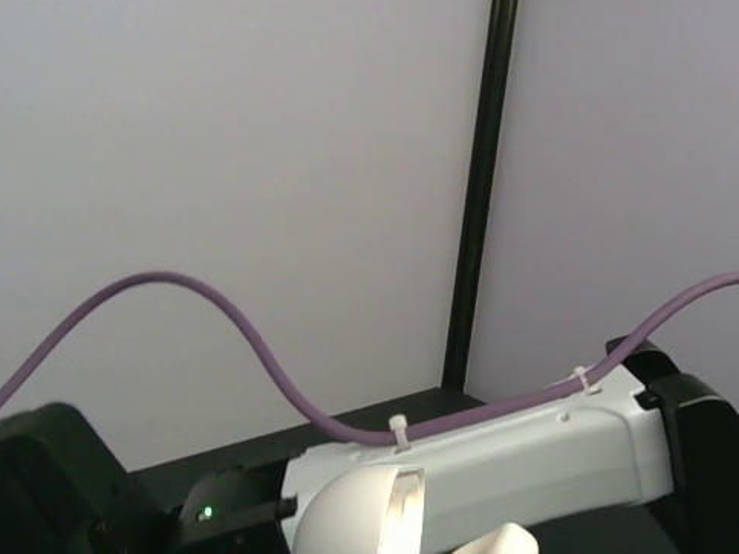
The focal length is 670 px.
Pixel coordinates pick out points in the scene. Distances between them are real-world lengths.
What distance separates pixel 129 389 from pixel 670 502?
619 millimetres

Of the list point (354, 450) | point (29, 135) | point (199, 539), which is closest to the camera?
point (199, 539)

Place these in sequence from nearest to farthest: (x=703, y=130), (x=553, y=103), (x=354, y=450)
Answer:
1. (x=354, y=450)
2. (x=703, y=130)
3. (x=553, y=103)

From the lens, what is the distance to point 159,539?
0.315m

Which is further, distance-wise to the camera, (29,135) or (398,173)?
(398,173)

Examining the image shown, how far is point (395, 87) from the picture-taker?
2.990 feet

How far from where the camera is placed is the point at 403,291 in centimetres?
101.1

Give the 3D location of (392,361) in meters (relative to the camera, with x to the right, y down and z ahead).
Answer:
(0.038, 0.131, 1.029)

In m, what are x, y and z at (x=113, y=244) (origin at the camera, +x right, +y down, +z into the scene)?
(-0.253, -0.032, 0.720)

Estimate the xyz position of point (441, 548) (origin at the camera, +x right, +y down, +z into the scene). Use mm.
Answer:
(33, 126, 300)

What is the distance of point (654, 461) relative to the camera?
27.9cm

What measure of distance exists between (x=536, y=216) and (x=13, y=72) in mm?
660

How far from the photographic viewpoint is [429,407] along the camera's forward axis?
3.359 ft

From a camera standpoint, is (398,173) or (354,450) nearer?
(354,450)

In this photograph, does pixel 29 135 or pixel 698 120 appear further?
pixel 698 120

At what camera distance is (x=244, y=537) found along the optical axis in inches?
11.24

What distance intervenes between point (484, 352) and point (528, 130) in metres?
0.358

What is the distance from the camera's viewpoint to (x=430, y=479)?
0.966ft

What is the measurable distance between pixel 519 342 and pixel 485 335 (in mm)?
69

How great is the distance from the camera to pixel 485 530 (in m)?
0.296

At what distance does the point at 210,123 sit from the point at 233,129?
0.028 metres

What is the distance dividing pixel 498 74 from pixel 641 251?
349 mm

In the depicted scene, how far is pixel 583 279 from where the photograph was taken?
36.50 inches
